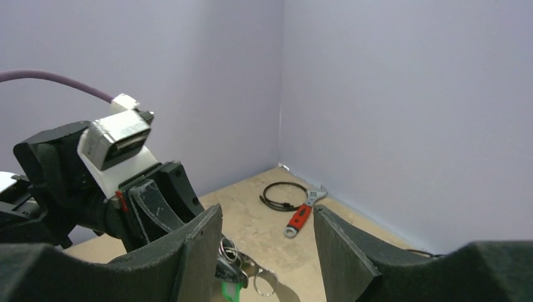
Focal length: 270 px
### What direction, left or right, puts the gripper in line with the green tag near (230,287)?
Left.

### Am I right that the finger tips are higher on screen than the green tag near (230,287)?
Yes.

